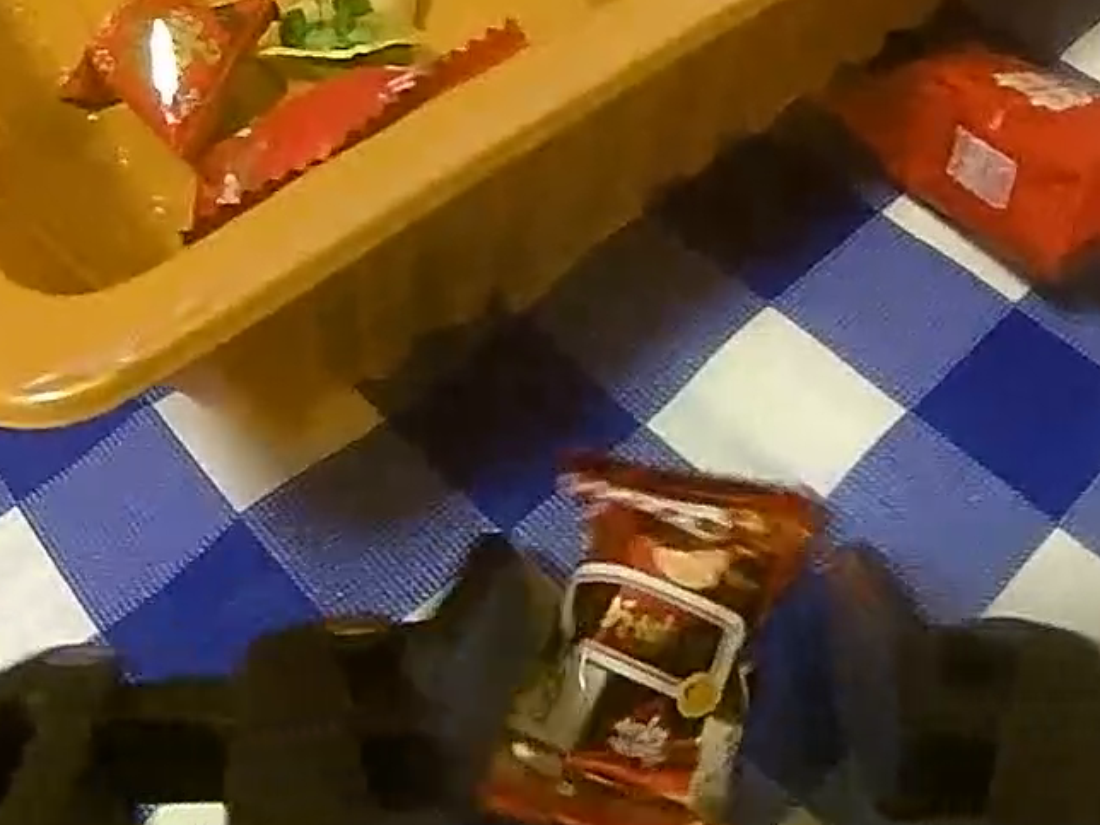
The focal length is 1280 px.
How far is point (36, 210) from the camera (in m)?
0.183
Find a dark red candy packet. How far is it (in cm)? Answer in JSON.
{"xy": [1042, 166], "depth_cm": 18.2}
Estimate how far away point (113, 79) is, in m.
0.216
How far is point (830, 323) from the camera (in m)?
0.196
